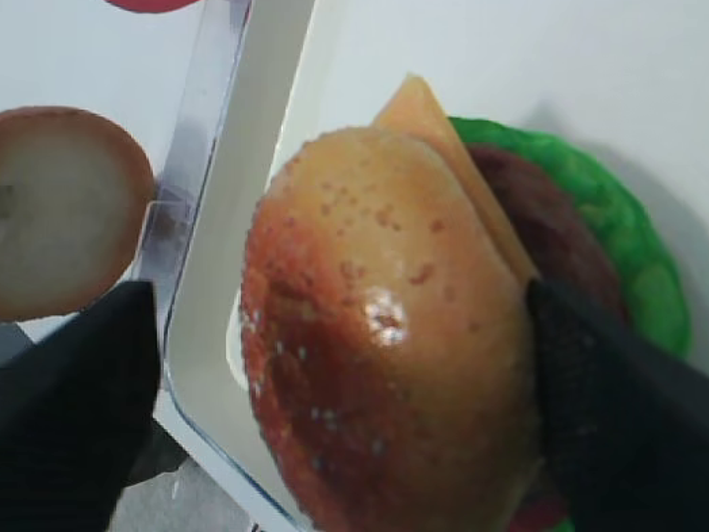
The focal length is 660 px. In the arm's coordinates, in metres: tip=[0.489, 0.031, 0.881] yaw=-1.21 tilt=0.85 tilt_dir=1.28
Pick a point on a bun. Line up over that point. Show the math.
Bun: pixel (31, 203)
Spot straight below the gripper: (338, 321)
Offset right in the image ≈ -0.192 m
Offset up in the image ≈ 0.031 m
Image right, in the arm's axes = (cos(yaw), sin(yaw)) = (cos(-1.21), sin(-1.21)) = (0.353, -0.936)
Image up, in the arm's axes = (-sin(yaw), cos(yaw)) = (0.936, 0.353)
Move = offset right × image right + offset up × image up = -0.192 × (0.353, -0.936) + 0.031 × (0.936, 0.353) = (-0.039, 0.191) m
New position = tip + move = (0.489, 0.031) + (-0.039, 0.191) = (0.450, 0.222) m
Length of the move = √((-0.039)² + 0.191²) = 0.195 m
Lined up before the move (within 0.02 m)? 0.195 ≥ 0.02, so no
